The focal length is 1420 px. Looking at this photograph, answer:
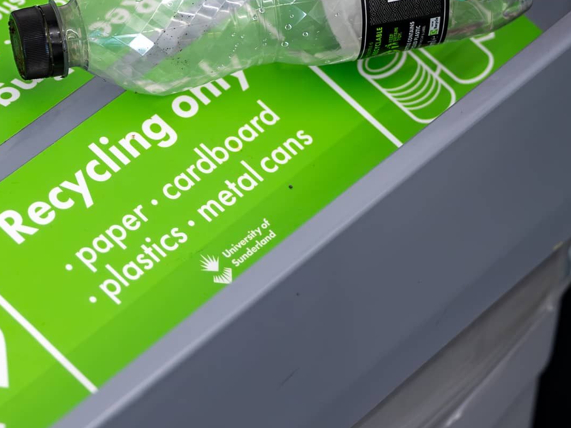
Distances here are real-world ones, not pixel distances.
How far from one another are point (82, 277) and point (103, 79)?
0.47 feet

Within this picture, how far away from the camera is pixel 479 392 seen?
36.5 inches

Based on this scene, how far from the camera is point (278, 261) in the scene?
0.66 m

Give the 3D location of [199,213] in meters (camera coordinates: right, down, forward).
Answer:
(-0.04, 0.00, 0.71)

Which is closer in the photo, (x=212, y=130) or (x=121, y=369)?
(x=121, y=369)

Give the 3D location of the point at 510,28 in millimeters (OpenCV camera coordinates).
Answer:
(129, -107, 824)

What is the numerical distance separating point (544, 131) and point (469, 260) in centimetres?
8

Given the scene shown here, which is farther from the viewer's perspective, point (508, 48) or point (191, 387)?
point (508, 48)

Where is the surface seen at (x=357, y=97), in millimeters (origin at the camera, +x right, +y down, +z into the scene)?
(39, -64, 777)

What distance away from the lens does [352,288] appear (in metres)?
0.70

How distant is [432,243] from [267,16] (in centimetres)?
16

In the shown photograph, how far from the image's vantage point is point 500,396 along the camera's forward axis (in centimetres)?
97

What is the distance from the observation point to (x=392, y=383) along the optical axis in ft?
2.52

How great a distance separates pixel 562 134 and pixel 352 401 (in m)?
0.19

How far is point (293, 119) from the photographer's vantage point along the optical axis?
76cm

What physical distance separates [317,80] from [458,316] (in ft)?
0.49

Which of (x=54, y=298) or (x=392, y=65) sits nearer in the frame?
(x=54, y=298)

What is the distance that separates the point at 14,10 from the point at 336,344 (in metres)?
0.25

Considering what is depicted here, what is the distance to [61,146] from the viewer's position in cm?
74

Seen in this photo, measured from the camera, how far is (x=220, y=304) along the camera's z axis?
0.65m

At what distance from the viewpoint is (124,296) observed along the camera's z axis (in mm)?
671
